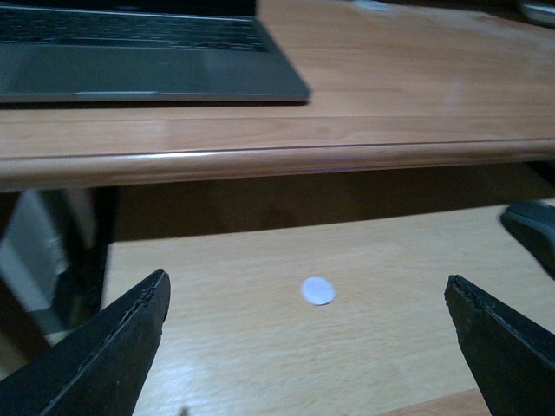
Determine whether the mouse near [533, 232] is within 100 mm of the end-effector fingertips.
no
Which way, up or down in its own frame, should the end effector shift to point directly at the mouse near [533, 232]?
In gripper coordinates, the vertical direction toward the mouse near [533, 232] is down.
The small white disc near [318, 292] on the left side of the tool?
no
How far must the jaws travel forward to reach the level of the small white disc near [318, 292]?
In the pointing direction, the distance still to close between the jaws and the small white disc near [318, 292] is 0.122 m.
